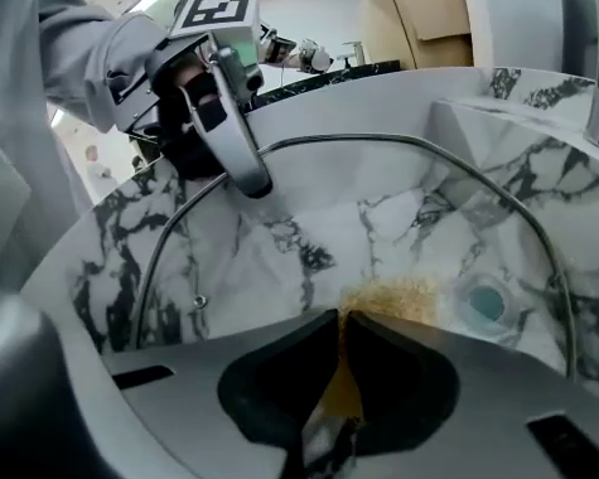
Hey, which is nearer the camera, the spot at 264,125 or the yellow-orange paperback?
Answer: Not in the image
Which of these is closer to the viewer: the bluish drain or the spot at 241,225?
Answer: The bluish drain
